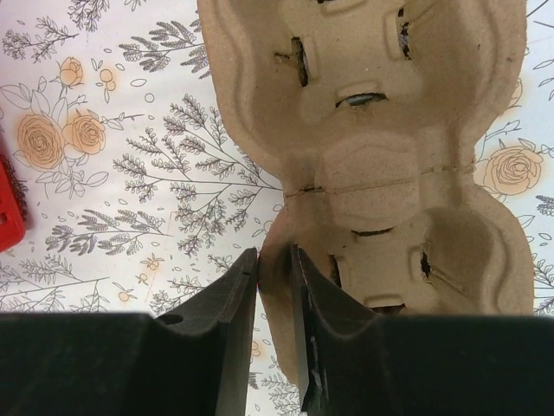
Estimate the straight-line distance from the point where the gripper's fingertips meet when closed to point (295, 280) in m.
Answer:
0.032

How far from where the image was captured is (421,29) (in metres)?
0.142

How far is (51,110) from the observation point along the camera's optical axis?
0.229 metres

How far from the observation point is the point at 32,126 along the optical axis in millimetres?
236

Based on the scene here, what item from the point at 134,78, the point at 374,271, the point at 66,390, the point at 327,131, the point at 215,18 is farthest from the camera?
the point at 134,78

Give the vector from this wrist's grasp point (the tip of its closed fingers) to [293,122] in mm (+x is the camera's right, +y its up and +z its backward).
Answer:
(9, 61, -11)

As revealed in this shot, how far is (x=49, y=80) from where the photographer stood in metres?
0.223

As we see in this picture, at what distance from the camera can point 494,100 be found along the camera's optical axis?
12.2cm

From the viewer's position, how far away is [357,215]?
14.4 centimetres

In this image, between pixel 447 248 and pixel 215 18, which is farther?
pixel 447 248

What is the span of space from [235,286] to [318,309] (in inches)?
1.12

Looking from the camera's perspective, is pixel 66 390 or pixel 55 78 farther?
pixel 55 78

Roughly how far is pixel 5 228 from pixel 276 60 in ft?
0.730

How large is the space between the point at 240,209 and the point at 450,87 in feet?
0.439

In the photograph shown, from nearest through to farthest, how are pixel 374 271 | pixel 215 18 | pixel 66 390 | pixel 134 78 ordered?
pixel 66 390, pixel 215 18, pixel 374 271, pixel 134 78

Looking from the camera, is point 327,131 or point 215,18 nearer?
point 215,18

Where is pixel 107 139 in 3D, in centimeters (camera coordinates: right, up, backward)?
(-11.3, 4.9, -22.6)

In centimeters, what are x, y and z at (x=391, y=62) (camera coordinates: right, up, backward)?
(5.3, 6.9, -15.6)

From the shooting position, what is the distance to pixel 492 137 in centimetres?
17.5

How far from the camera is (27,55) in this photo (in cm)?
22.2

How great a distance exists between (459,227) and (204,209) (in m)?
0.149

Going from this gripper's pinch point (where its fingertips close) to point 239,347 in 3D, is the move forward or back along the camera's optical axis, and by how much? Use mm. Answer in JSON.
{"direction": "back", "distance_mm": 57}

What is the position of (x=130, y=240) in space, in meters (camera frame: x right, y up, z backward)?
(-0.106, -0.021, -0.245)

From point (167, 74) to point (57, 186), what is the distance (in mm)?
121

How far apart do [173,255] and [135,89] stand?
112 mm

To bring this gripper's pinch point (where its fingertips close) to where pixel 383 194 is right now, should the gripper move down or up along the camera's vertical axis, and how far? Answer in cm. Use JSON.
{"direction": "up", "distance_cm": 2.6}

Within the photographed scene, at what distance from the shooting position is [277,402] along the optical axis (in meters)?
0.257
